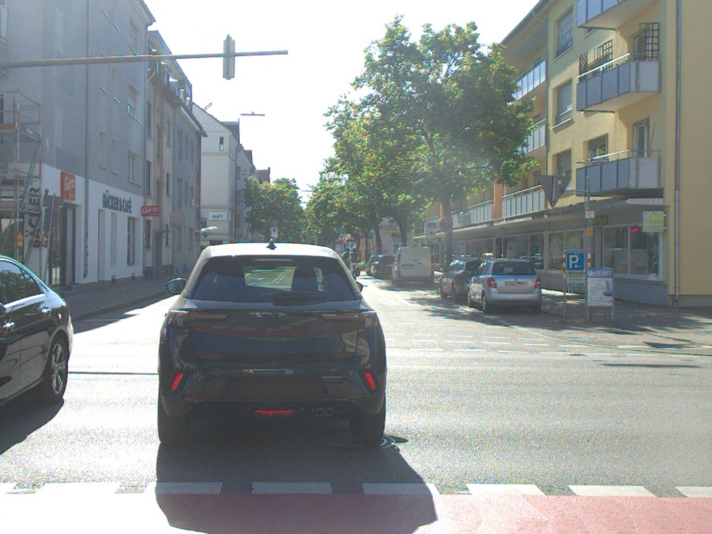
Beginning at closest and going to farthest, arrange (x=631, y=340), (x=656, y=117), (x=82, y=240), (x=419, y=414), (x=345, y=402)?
1. (x=345, y=402)
2. (x=419, y=414)
3. (x=631, y=340)
4. (x=656, y=117)
5. (x=82, y=240)

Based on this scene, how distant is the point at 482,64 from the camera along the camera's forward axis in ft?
117

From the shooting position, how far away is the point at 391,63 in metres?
34.9

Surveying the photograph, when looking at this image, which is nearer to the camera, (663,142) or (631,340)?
(631,340)

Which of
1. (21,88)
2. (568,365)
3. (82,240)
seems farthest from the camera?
(82,240)

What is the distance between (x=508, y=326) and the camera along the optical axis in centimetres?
2052

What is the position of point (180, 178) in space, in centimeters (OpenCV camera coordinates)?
(-1105, -530, 5484)

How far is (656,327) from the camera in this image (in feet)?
65.4

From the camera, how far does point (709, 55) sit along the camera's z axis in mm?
26694

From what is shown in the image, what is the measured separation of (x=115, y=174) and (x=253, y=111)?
1443cm

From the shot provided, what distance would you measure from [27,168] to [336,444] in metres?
21.5

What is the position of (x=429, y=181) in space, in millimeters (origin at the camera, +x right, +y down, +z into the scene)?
(2894, -3204, 34755)

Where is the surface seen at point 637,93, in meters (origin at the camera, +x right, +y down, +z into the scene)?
(8.76, -5.14, 27.76)

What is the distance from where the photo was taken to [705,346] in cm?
1632

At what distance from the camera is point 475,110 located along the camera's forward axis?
1257 inches

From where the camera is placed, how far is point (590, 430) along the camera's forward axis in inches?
297

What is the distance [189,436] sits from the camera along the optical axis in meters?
6.39

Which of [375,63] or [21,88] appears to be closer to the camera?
[21,88]

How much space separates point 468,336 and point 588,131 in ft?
62.3

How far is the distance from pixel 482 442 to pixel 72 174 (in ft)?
79.1

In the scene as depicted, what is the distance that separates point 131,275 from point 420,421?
107 feet

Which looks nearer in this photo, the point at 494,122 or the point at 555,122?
the point at 494,122

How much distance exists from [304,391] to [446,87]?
87.3 feet
